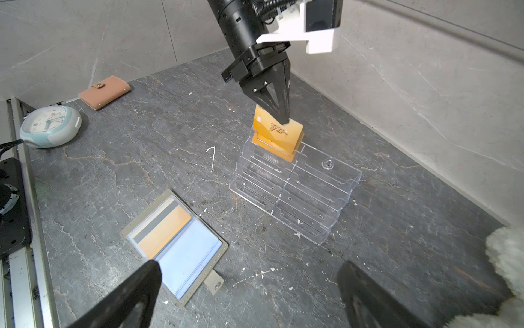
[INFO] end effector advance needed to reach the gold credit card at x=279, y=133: 23.0cm
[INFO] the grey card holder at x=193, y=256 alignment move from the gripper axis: 10.0cm left / 17.3cm down
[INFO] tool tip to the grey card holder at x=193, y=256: 24.6cm
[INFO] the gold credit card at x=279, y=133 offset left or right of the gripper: 4.1cm right
